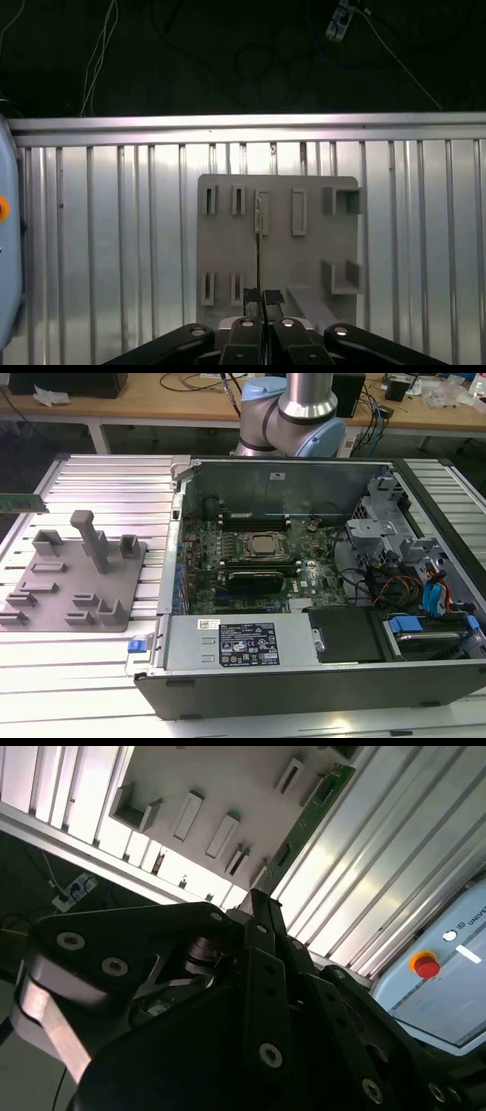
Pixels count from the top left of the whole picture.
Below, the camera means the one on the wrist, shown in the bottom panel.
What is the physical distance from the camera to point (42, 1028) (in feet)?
0.258

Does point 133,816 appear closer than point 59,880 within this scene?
Yes

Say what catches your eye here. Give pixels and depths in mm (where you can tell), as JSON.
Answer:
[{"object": "green stick", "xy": [307, 825]}, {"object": "slotted fixture plate", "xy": [227, 791], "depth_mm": 336}, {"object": "red button", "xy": [425, 966], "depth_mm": 397}]

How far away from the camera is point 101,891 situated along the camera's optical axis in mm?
1312

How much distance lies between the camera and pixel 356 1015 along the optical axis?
10.9 centimetres

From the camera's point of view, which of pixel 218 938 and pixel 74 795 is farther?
pixel 74 795

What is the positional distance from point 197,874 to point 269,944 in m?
0.297

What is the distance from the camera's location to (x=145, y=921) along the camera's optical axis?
0.309ft

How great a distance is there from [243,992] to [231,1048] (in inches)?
0.67

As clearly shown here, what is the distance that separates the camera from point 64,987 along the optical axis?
0.069 metres

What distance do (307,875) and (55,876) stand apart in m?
1.286

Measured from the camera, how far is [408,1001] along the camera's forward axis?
17.99 inches

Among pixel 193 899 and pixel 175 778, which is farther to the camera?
pixel 193 899

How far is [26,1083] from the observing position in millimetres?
1374

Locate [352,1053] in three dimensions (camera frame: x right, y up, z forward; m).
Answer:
(0.028, -0.032, 0.075)

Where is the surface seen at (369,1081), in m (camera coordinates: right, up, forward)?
(0.030, -0.036, 0.069)

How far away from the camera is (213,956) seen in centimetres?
11.6

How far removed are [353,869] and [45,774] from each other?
15.12 inches
